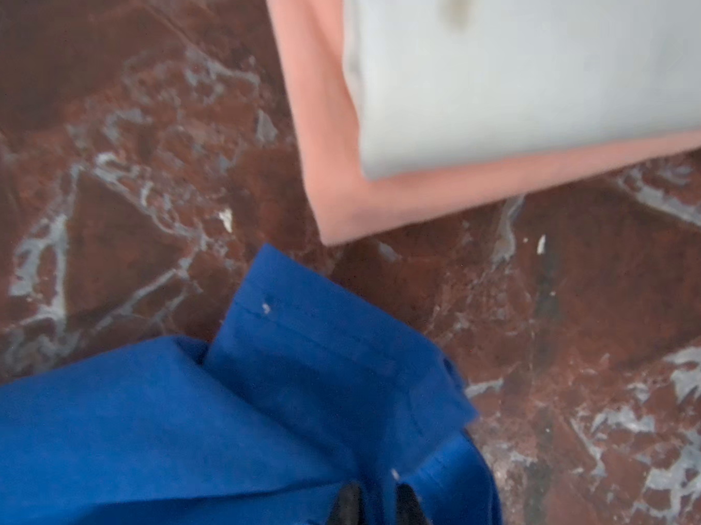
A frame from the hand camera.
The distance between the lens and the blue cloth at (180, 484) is 10 cm.
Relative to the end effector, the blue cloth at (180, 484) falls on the left.
